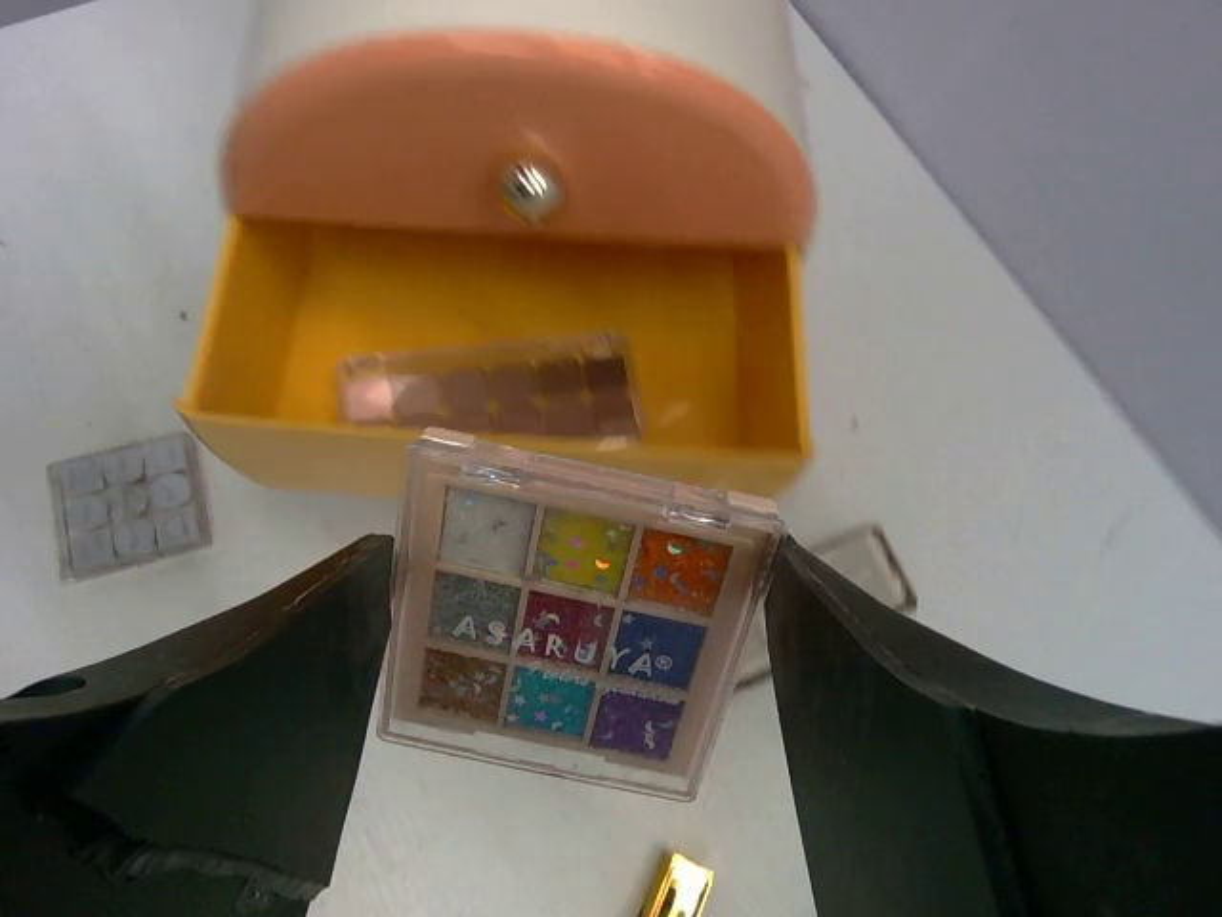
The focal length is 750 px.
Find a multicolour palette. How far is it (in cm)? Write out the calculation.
Position in the image: (575, 597)
Edge pixels: (398, 581), (738, 652)
Apparent span = sqrt((738 - 398)^2 + (652 - 581)^2) = 347 px
True span: about 6.8 cm
Depth = focal length * true span / apparent span = 750 * 6.8 / 347 = 14.7 cm
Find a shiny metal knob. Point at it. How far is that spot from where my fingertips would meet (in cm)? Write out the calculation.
Where the fingertips would meet: pixel (579, 553), depth: about 14.9 cm
Shiny metal knob: pixel (531, 190), depth: about 24.3 cm
Forward = object depth - fingertip depth = 24.3 - 14.9 = 9.4 cm
Right of the fingertips: about -2.0 cm
Down from the fingertips: about -10.8 cm
Straight-line distance = sqrt(forward^2 + right^2 + down^2) = sqrt(9.4^2 + (-2.0)^2 + (-10.8)^2) = 14.5 cm
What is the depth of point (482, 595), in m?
0.145
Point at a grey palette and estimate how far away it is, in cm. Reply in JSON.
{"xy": [128, 505], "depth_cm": 39.8}
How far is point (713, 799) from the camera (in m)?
0.389
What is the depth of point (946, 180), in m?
0.526
